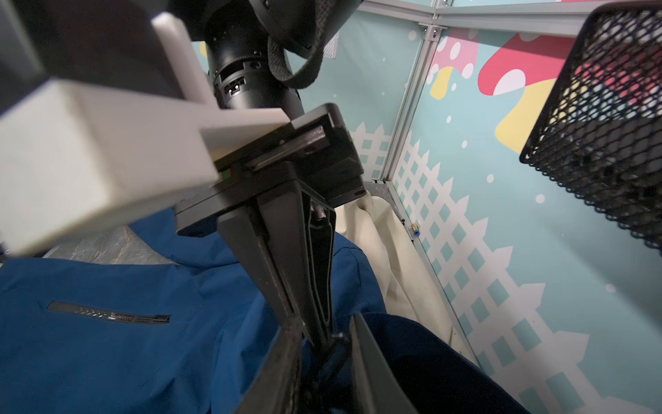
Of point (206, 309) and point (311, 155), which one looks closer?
point (311, 155)

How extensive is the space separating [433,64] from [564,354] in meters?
0.589

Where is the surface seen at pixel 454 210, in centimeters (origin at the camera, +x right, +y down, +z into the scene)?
(27.3, 2.0, 48.8)

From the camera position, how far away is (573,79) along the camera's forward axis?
0.133 m

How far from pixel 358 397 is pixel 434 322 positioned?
0.397m

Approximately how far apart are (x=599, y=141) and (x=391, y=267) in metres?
0.378

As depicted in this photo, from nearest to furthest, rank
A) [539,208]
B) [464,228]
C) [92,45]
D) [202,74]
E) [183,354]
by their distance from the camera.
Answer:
[92,45] → [202,74] → [183,354] → [539,208] → [464,228]

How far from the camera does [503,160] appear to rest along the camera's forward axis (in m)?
0.385

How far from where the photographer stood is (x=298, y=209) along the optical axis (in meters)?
0.107

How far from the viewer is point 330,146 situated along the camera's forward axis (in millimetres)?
122

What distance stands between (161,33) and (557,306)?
1.462ft

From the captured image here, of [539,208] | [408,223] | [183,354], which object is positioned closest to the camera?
[183,354]

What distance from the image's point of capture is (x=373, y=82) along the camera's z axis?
2.104ft

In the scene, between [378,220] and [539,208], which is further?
[378,220]

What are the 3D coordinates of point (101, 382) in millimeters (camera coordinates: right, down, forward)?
(-256, 194, 264)

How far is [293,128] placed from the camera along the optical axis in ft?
0.374

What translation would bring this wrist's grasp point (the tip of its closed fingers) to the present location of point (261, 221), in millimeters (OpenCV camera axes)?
(-33, -41, 21)

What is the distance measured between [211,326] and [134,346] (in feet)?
0.315

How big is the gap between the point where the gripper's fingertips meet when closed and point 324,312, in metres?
0.025

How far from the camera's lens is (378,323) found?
148 mm

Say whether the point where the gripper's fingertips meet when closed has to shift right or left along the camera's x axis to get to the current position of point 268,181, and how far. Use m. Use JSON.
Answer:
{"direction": "left", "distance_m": 0.028}

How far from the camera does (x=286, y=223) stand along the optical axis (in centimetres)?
10.9

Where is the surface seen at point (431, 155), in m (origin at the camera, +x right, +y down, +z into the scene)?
(0.265, -0.106, 0.582)

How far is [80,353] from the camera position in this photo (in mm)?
288

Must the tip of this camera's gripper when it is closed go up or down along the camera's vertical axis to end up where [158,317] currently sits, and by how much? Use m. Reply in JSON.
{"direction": "down", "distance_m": 0.105}

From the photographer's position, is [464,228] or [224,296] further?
[464,228]

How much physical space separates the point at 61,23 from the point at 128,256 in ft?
1.662
